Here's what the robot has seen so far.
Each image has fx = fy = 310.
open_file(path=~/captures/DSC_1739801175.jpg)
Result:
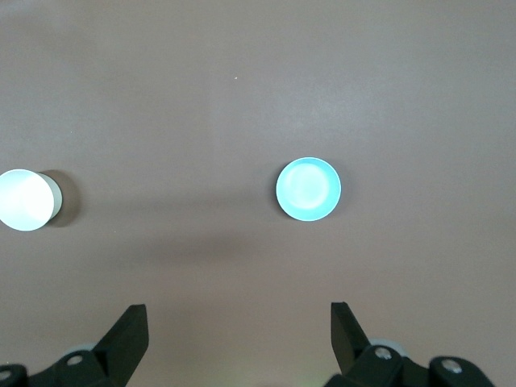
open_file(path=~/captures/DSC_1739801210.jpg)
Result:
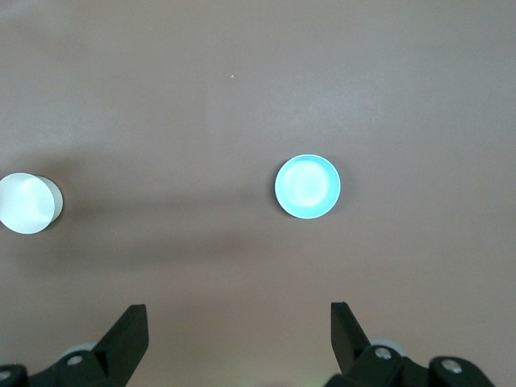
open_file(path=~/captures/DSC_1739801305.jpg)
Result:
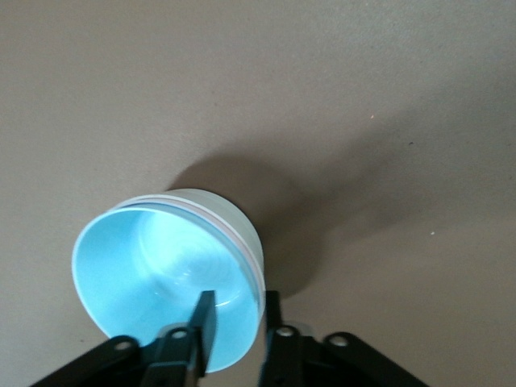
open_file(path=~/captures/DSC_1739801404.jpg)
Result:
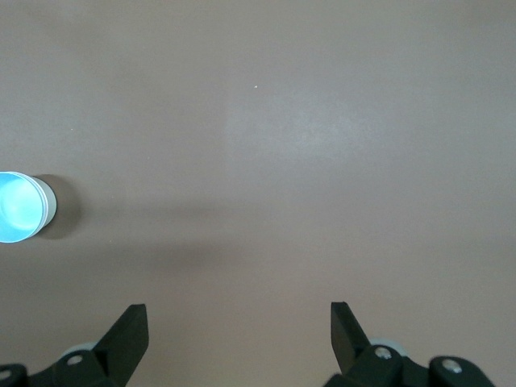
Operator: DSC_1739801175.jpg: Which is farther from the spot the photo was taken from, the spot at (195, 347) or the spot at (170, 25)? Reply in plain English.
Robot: That would be the spot at (195, 347).
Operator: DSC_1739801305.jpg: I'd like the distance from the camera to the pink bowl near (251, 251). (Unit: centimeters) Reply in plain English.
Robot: Somewhere near 16.5 cm.
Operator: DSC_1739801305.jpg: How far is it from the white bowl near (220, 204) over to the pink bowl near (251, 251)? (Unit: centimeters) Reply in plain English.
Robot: ~3.5 cm
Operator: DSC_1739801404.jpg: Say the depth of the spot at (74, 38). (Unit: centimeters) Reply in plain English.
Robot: Maybe 54.3 cm.
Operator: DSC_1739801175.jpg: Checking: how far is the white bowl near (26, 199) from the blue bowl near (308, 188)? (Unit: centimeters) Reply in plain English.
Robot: Just about 54.3 cm.
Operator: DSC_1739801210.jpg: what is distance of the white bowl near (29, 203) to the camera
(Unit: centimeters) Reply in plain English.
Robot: Somewhere near 59.8 cm.
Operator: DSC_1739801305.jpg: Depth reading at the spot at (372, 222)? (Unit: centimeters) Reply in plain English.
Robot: 18.8 cm or so.
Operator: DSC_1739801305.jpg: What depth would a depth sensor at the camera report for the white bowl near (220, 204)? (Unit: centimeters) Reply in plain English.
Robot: Close to 18.3 cm.
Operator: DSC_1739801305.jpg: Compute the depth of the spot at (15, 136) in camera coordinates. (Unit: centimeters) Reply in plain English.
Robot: About 23.0 cm.
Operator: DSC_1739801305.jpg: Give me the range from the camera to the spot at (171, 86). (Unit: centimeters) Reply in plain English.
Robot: Close to 19.1 cm.
